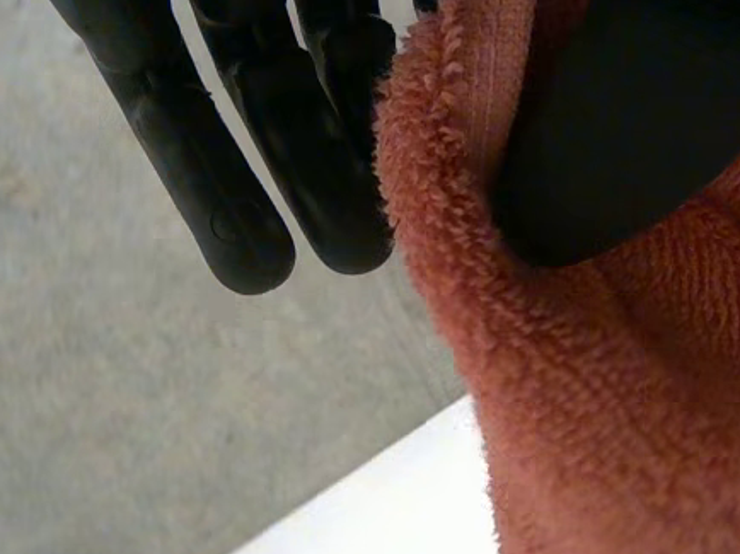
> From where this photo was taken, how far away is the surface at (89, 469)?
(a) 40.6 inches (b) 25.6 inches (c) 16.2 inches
(b) 25.6 inches
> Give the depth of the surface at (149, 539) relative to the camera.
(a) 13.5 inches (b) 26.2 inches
(b) 26.2 inches
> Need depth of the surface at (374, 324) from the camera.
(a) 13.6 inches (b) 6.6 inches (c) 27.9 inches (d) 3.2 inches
(c) 27.9 inches
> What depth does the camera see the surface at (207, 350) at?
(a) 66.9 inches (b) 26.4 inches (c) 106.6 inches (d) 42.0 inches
(b) 26.4 inches
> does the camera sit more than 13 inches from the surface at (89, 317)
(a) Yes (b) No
(a) Yes
